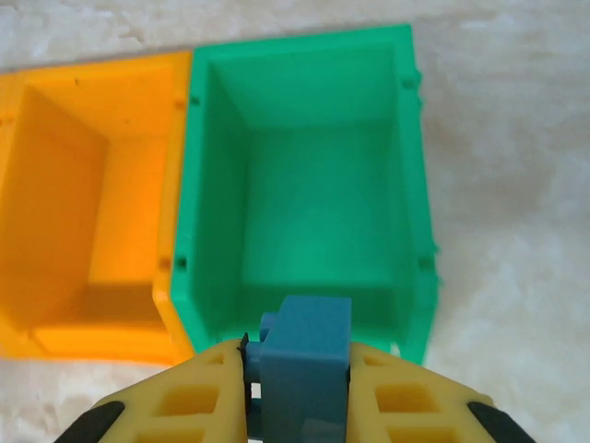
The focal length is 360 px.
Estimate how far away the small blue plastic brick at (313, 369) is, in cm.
7.5
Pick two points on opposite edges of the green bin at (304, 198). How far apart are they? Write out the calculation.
Actual span ~ 11.8 cm
Edge pixels: (182, 182), (425, 194)
Span in pixels = sqrt((425 - 182)**2 + (194 - 182)**2) = 243 px
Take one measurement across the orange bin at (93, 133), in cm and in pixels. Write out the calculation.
Actual span ~ 18.1 cm
Edge pixels: (94, 62), (96, 358)
Span in pixels = sqrt((96 - 94)**2 + (358 - 62)**2) = 296 px
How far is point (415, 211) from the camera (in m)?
0.162
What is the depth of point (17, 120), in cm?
21.7
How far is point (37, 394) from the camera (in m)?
0.259
